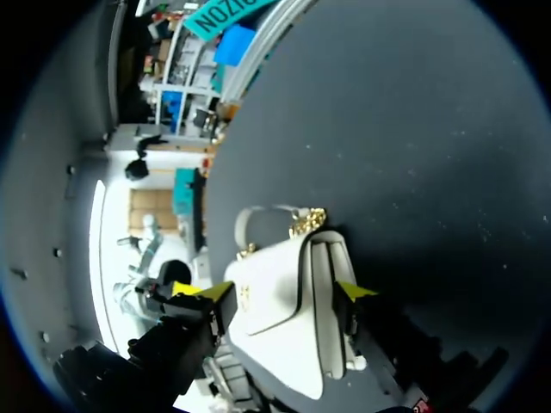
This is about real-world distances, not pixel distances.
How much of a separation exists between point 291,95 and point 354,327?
0.264 m

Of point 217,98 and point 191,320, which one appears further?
point 217,98

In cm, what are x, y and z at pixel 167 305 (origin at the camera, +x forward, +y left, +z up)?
(6.1, 5.2, -4.1)

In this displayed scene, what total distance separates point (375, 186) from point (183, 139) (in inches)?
148.33

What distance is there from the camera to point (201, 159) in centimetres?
327.8

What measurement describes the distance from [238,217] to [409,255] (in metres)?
0.323

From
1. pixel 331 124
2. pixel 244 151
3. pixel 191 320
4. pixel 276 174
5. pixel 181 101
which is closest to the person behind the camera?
pixel 191 320

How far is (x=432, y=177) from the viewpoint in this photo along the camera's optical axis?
0.085m

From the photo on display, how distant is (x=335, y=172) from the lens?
0.514 feet

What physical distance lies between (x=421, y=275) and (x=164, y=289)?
1.149 feet

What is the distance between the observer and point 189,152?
9.816 feet

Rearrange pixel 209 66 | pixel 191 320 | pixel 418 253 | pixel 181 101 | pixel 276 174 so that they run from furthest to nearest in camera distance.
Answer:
pixel 181 101, pixel 209 66, pixel 276 174, pixel 418 253, pixel 191 320

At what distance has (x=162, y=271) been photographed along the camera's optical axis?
10.89 inches

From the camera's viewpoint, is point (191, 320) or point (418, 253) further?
point (418, 253)

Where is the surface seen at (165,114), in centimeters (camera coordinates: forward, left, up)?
(258.8, 230.0, 191.8)

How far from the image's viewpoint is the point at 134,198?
2458 mm

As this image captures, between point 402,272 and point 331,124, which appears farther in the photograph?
point 331,124

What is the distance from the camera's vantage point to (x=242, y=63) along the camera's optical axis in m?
0.537

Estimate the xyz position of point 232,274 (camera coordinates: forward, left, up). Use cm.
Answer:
(22.9, 7.1, -8.2)

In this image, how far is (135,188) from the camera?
251.0 centimetres

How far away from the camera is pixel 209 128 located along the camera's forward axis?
1885mm

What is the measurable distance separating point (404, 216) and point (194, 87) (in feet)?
9.774

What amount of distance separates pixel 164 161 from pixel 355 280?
12.515 feet
